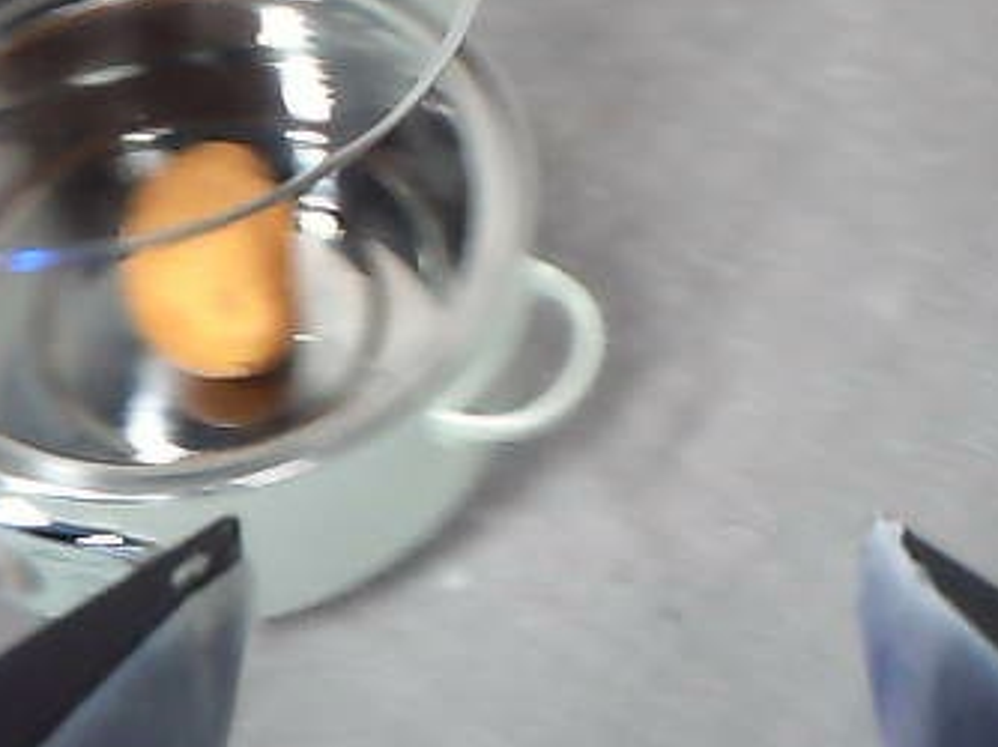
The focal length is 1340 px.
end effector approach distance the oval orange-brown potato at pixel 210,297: 13.0 inches
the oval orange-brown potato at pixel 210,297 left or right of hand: Left
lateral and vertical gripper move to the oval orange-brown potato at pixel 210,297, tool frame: Left 4.9 inches, down 4.0 inches
